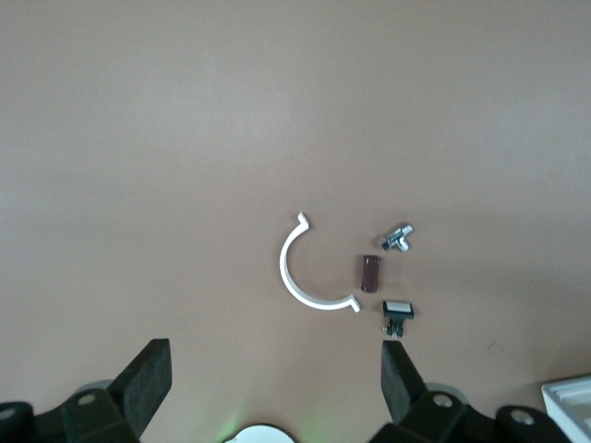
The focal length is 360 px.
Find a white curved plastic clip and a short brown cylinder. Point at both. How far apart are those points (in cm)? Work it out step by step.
White curved plastic clip: at (327, 305), depth ≈ 63.5 cm
Short brown cylinder: at (370, 260), depth ≈ 60.6 cm
Offset across the image ≈ 10.8 cm
Depth offset = 63.5 - 60.6 = 2.9 cm
Distance = √(offset across the image² + depth offset²) = √(10.8² + 2.9²) = 11.2 cm
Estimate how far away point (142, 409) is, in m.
0.126
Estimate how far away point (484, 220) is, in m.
0.592
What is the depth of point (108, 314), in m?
0.725
